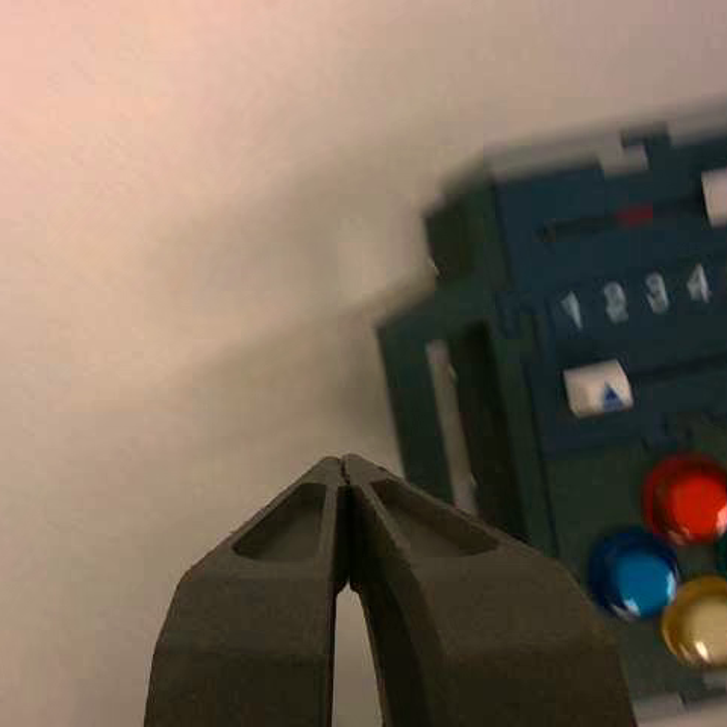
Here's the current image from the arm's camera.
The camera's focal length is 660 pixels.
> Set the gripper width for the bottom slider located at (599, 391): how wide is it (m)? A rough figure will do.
approximately 0.02 meters
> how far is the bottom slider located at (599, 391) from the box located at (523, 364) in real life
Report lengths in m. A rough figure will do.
approximately 0.03 meters
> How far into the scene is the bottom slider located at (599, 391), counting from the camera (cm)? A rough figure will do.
approximately 23 centimeters
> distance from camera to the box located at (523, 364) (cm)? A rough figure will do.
approximately 24 centimeters
